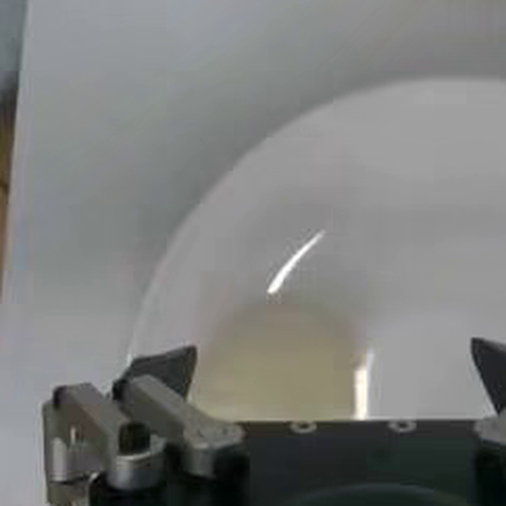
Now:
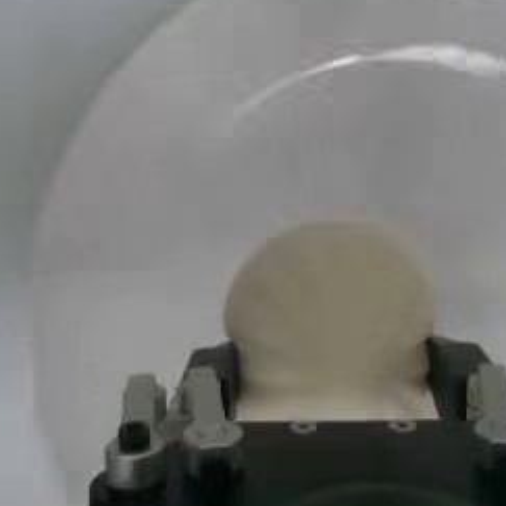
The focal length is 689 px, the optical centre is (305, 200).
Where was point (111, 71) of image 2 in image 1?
[220, 157]
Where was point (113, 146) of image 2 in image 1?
[217, 225]
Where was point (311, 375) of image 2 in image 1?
hidden
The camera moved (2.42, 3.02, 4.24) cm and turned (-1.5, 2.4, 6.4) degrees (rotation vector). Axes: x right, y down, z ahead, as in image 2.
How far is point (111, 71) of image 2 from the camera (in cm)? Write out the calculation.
Match in image 1: (220, 157)
Lens distortion: small
With the camera's turn undone = (220, 157) rotated by (1.5, -2.4, -6.4) degrees = (185, 150)
Shift in y = 150 - 71 = 79 px
Pixels from centre = 150 - 200 = -50 px
Depth = (focal length × move down - pixels from centre × move ahead) / shift = (689 × 3.02 - (-50) × 4.24) / 79 = (2080.78 - (-212)) / 79 = 2292.78 / 79 = 29.0 cm
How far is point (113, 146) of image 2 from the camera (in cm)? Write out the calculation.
Match in image 1: (217, 225)
Lens distortion: small
With the camera's turn undone = (217, 225) rotated by (1.5, -2.4, -6.4) degrees = (190, 218)
Shift in x = 190 - 113 = 77 px
Pixels from centre = 190 - 305 = -115 px
Depth = (focal length × move right - pixels from centre × move ahead) / shift = (689 × 2.42 - (-115) × 4.24) / 77 = (1667.38 - (-487.6)) / 77 = 2154.98 / 77 = 28.0 cm
